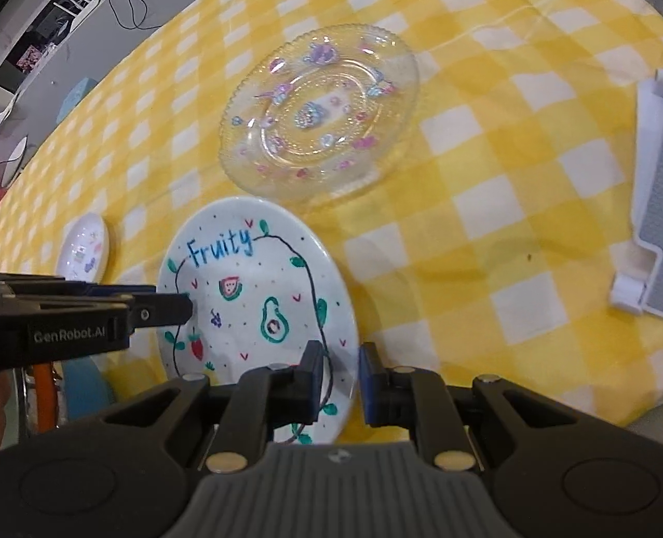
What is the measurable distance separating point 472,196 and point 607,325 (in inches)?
3.82

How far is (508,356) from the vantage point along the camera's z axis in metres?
0.166

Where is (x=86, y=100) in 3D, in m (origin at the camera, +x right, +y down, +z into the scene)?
(-0.391, -0.263, 0.486)

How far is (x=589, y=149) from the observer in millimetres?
171

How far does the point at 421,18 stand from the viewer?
0.803 feet

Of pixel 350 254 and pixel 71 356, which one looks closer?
pixel 71 356

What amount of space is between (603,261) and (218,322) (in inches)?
7.56

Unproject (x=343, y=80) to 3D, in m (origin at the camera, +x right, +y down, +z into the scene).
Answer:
(0.008, -0.134, 0.255)

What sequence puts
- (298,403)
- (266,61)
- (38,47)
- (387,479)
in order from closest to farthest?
(387,479) < (298,403) < (266,61) < (38,47)

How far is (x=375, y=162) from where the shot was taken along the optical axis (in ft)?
0.741

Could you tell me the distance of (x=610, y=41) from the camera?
0.576ft

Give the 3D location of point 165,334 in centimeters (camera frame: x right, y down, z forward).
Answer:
(-9.4, 3.7, 20.5)

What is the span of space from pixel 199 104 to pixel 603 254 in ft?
1.109

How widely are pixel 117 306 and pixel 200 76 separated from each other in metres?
0.287

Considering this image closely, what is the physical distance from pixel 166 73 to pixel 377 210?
1.085 ft

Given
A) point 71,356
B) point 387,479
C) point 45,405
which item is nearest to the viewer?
point 387,479

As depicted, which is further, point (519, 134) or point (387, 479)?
point (519, 134)

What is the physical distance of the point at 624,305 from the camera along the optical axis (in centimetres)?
14.0

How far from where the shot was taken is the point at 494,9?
221mm

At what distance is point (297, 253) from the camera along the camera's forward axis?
163mm

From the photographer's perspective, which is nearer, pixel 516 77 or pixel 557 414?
pixel 557 414

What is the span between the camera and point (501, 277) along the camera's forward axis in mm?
177

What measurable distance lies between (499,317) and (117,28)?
1.852 m
